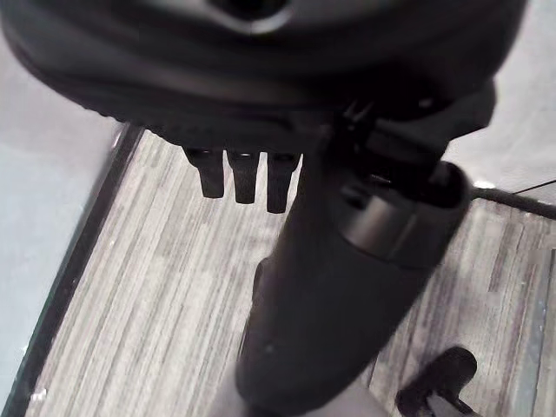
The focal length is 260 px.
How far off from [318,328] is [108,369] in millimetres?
704

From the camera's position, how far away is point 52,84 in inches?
1.76

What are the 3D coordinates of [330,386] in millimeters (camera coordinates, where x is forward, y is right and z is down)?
(97, 20, 63)

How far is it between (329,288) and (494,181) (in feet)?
2.523

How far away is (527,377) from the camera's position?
567mm

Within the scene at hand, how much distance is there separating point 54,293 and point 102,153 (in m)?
0.322

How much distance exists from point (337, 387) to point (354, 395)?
4.9 cm

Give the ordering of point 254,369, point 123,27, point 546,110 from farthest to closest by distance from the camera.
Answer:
point 546,110 → point 254,369 → point 123,27

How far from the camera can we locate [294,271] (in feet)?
0.205

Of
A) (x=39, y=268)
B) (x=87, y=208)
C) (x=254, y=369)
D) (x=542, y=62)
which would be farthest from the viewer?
(x=87, y=208)

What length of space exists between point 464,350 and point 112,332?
31.05 inches

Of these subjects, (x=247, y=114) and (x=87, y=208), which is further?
(x=87, y=208)

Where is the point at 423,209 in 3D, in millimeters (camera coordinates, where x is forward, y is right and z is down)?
(44, 25, -1)

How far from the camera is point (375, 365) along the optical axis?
567mm

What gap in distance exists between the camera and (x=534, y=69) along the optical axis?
33.2 cm

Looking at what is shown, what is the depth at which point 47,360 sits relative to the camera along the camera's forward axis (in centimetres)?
57.4

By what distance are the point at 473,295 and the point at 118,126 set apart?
92.1 cm

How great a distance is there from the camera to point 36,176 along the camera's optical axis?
460 mm

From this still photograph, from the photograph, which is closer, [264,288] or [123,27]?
[123,27]

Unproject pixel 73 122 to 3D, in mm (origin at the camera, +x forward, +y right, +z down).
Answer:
(502, -393, -182)

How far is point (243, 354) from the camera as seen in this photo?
0.320ft

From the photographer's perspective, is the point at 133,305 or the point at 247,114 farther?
the point at 133,305

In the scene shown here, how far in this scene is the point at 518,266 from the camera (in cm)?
61.8
